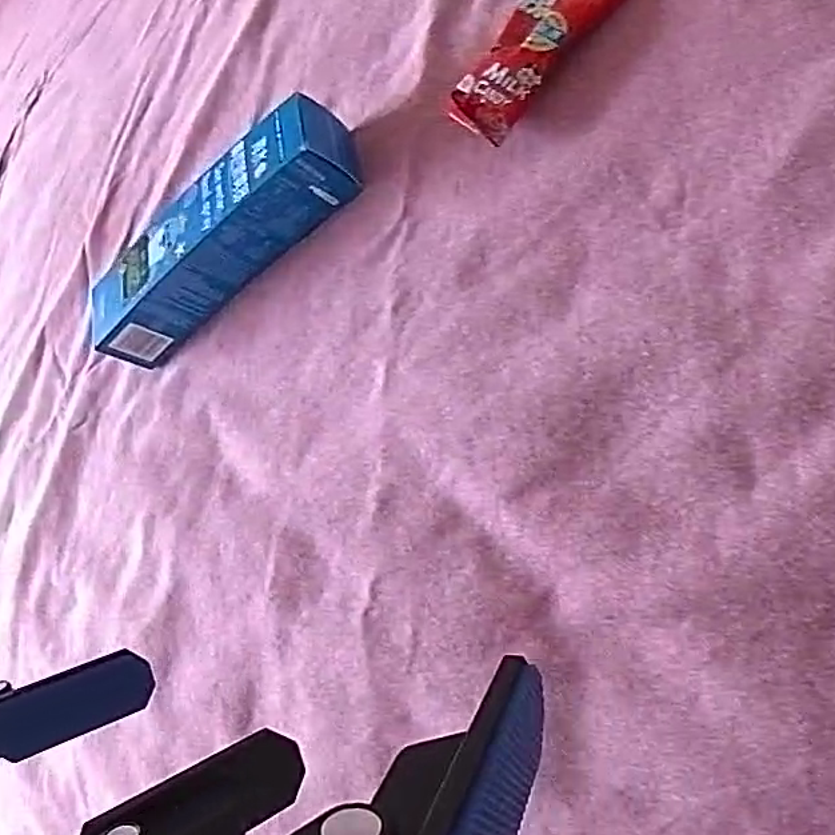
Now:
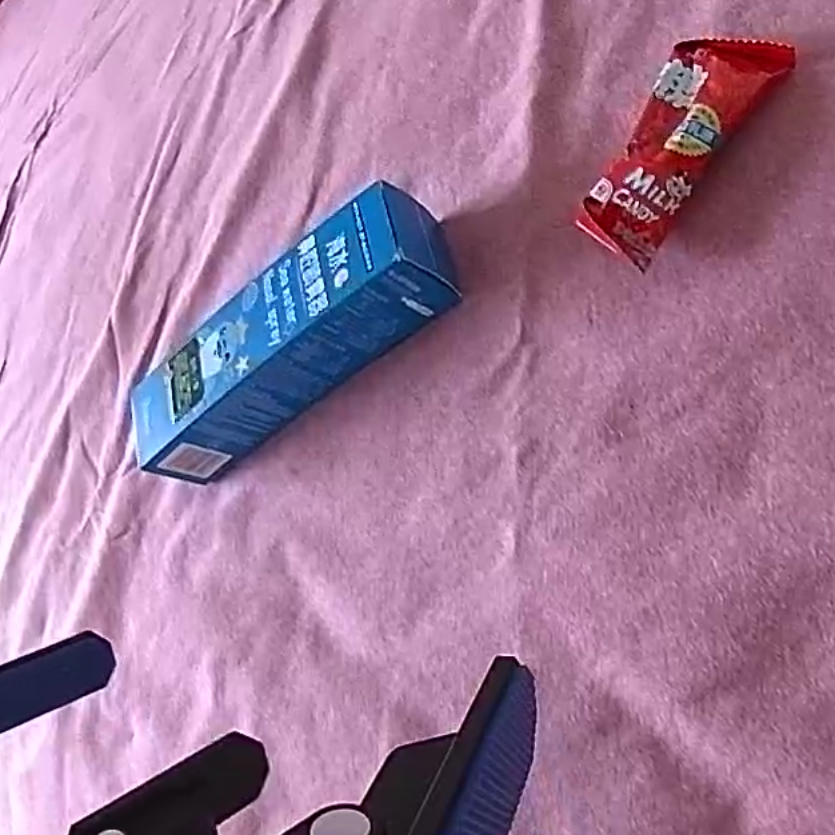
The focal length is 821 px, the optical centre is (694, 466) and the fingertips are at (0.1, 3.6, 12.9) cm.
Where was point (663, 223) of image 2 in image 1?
[515, 106]
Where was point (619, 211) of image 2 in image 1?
[479, 99]
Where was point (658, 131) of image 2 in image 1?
[517, 35]
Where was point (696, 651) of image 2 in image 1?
[518, 450]
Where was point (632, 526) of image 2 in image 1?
[474, 351]
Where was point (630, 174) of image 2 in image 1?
[488, 68]
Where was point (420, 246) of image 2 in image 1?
[327, 144]
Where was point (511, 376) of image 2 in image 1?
[393, 244]
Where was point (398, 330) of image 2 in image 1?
[309, 216]
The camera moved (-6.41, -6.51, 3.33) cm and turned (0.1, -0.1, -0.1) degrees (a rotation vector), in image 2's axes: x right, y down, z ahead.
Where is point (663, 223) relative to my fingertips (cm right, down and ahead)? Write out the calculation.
Match in image 1: (515, 106)
Lens distortion: too large to triangulate
Depth ≈ 28.6 cm
Right of the camera ≈ -1.1 cm
Down from the camera ≈ -8.7 cm
Offset = (right, down, depth) − fingertips = (-1.1, -8.7, 28.6) − (0.1, 3.6, 12.9) = (-1.2, -12.3, 15.7) cm
If I closed now, would that point be between the fingertips? no
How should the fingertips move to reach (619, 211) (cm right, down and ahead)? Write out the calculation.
Match in image 1: (479, 99)
Lens distortion: too large to triangulate
Depth ≈ 28.5 cm
Right of the camera ≈ -2.7 cm
Down from the camera ≈ -9.2 cm
Offset = (right, down, depth) − fingertips = (-2.7, -9.2, 28.5) − (0.1, 3.6, 12.9) = (-2.8, -12.8, 15.6) cm
If I closed now, would that point be between the fingertips? no
